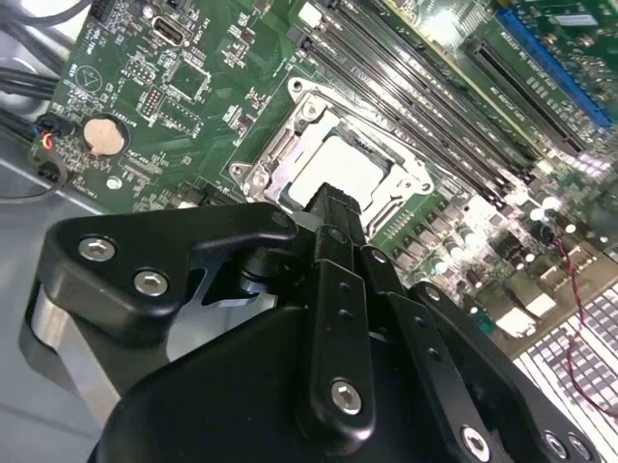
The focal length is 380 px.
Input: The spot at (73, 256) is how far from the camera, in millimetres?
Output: 68mm
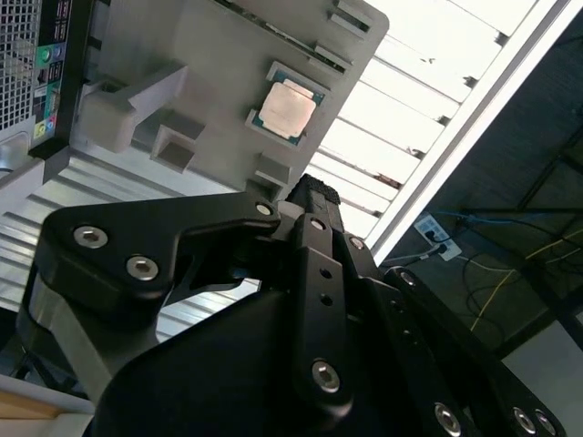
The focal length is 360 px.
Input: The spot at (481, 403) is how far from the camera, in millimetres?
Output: 89mm
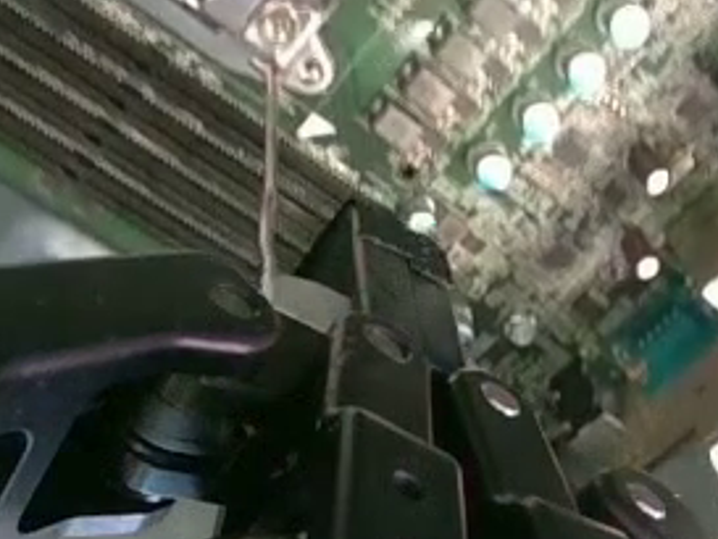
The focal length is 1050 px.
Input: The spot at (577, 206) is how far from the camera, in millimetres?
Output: 251mm
